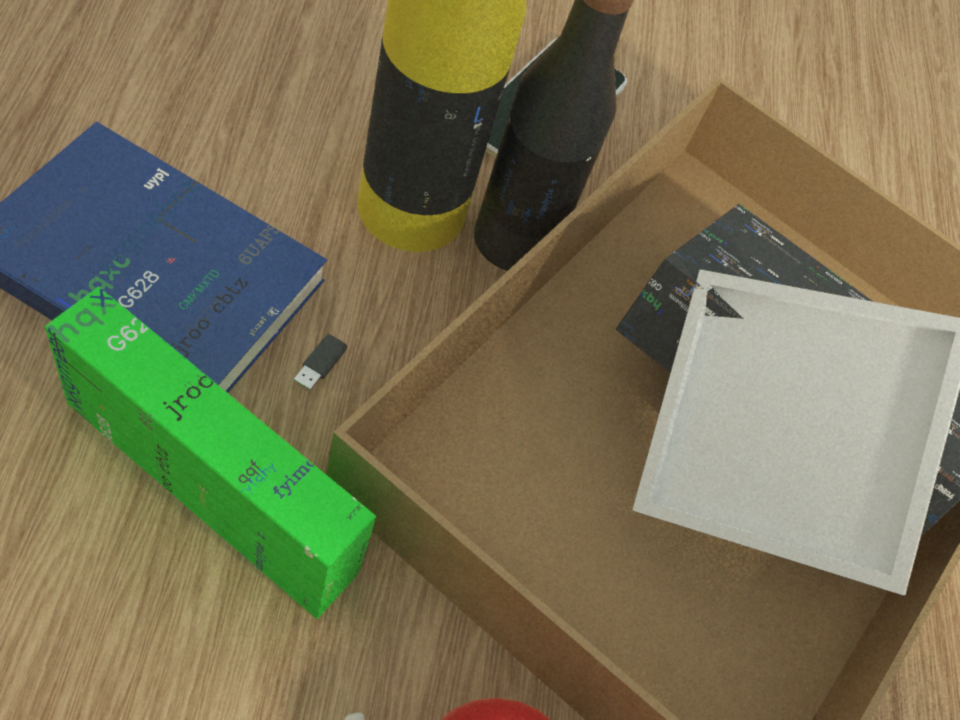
camera to the tray at pixel (805, 426) distance pls
Report lengths in cm.
about 55.7 centimetres
Pixel (665, 609) from the USB stick at pixel (320, 362), distance, in cm?
about 25.4 centimetres
Between the box at pixel (210, 451) and the USB stick at pixel (320, 362), what's closest to the camera?
the box
